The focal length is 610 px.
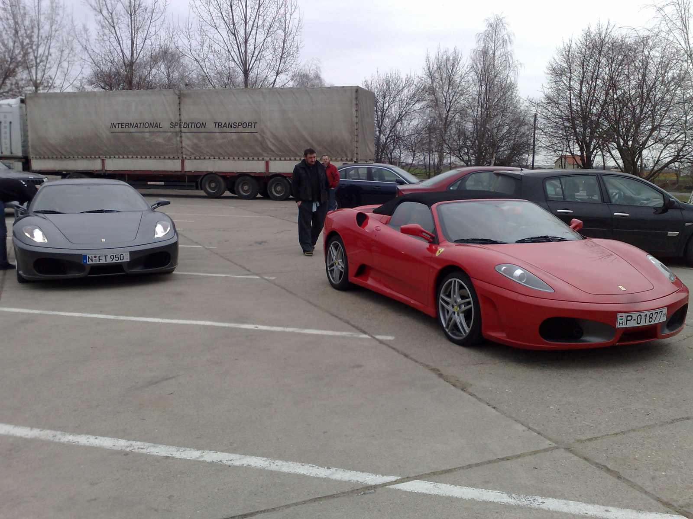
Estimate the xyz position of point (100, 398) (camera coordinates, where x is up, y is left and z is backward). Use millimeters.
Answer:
(-874, 1544, -3852)

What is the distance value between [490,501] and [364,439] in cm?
82

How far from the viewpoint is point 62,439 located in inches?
129

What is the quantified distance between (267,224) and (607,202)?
7.76m

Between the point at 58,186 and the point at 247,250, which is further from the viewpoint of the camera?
the point at 247,250

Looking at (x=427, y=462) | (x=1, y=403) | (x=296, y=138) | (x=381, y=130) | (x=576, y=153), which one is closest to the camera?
(x=427, y=462)

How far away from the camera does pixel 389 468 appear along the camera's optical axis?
294cm

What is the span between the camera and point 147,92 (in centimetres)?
2148

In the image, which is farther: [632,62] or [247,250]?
[632,62]

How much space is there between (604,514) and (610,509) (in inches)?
2.2

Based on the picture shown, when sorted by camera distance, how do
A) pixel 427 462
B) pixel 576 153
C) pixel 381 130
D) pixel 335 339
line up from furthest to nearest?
pixel 381 130 > pixel 576 153 > pixel 335 339 > pixel 427 462

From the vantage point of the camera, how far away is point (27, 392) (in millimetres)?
3955

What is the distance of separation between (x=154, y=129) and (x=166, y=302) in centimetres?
1668

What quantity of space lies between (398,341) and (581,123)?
22.6 meters

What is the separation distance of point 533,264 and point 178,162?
18886mm

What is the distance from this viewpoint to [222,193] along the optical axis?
21.7m

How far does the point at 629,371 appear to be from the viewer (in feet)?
14.3

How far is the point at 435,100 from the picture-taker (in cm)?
5094

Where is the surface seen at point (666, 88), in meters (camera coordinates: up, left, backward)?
(5.79, -10.80, -20.67)

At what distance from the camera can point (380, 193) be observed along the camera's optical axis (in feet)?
50.1

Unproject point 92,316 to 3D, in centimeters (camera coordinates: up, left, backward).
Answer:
(-55, 246, -593)

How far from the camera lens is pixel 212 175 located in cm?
2172

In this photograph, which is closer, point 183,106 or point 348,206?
point 348,206
